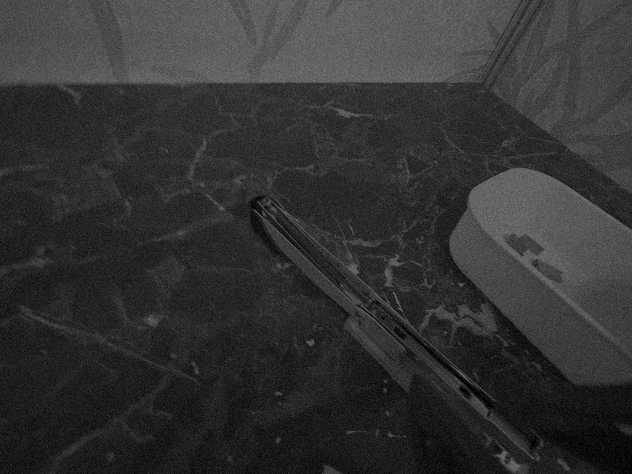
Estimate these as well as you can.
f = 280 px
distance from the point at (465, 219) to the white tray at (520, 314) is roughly ninety-three millimetres
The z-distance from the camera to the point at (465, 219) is two hundred seventy-five millimetres.
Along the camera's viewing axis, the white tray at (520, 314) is two hundred fifty-one millimetres out.
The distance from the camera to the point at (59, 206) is two hundred fifty-seven millimetres.
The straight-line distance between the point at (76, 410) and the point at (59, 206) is one hundred seventy-seven millimetres.
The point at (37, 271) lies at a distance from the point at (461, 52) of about eight hundred twenty-five millimetres.
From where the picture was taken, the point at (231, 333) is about two hundred seventeen millimetres away.
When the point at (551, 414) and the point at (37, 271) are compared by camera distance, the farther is the point at (37, 271).
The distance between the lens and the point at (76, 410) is one hundred seventy-four millimetres.
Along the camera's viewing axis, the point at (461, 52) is six hundred forty-three millimetres out.
